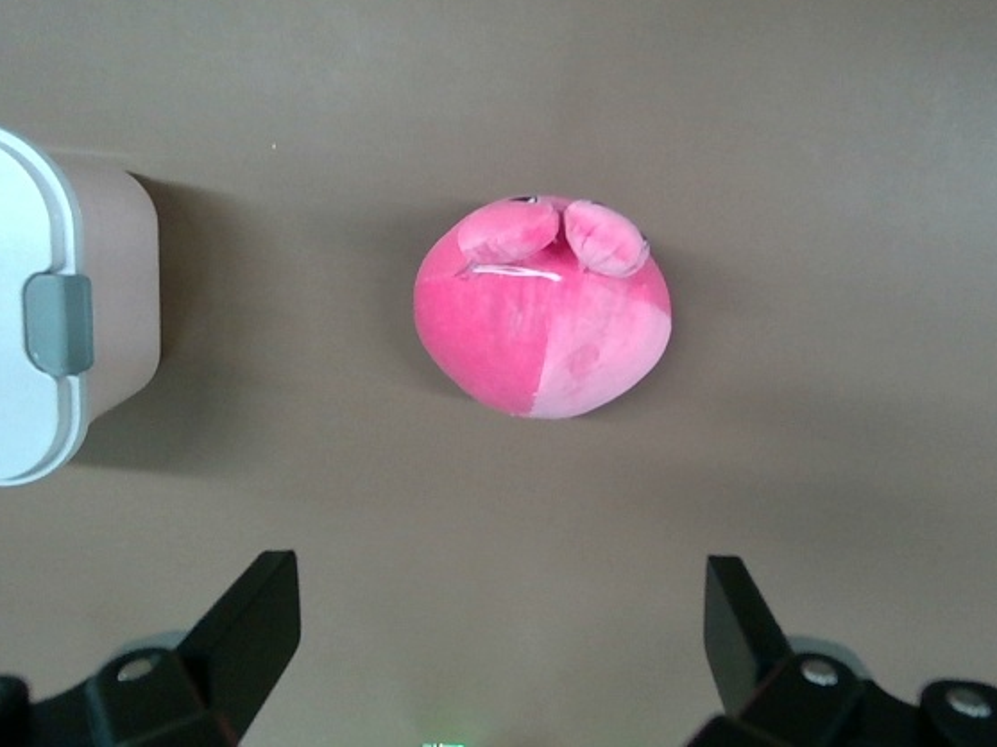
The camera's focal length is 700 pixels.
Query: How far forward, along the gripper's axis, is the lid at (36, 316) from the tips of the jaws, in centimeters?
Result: roughly 28.9 centimeters
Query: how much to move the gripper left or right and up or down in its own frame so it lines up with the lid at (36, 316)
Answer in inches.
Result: left by 12.7 inches, up by 1.2 inches
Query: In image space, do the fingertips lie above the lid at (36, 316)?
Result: no
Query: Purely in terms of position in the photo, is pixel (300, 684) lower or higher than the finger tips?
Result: lower
